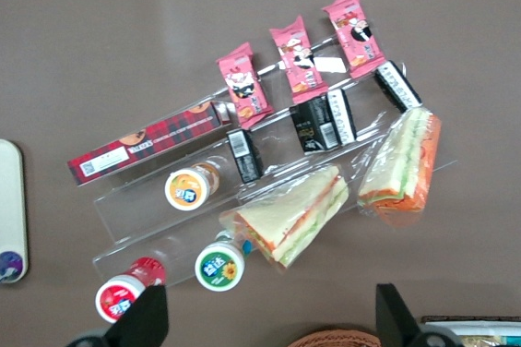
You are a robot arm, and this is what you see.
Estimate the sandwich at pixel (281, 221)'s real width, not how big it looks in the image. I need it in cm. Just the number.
8.1
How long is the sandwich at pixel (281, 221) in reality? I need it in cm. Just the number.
13.7
